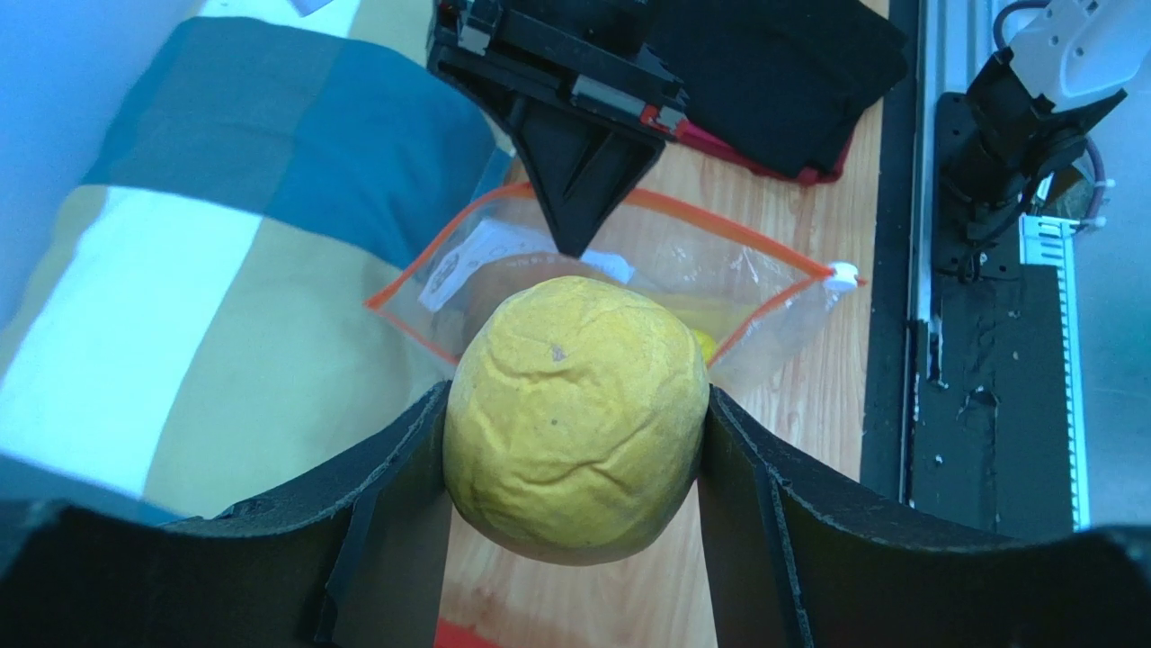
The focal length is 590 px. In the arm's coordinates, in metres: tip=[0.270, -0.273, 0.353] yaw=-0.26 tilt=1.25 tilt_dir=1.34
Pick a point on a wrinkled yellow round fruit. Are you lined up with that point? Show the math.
Wrinkled yellow round fruit: pixel (577, 416)
Going straight down, the gripper lands at: (580, 404)
Error right in the picture: about 0.003 m
Error up in the picture: about -0.011 m
Picture right, in the arm's axes = (cos(yaw), sin(yaw)) = (cos(-0.26), sin(-0.26)) = (0.966, -0.257)
Picture up, in the arm's axes = (-sin(yaw), cos(yaw)) = (0.257, 0.966)
Move = error right * picture right + error up * picture up = 0.003 * (0.966, -0.257) + (-0.011) * (0.257, 0.966) = (0.000, -0.011) m
New position = tip + move = (0.270, -0.273) + (0.000, -0.011) = (0.270, -0.284) m
Distance to move = sqrt(0.000^2 + (-0.011)^2) = 0.011 m
Lined up (within 0.02 m)? 0.011 < 0.02, so yes
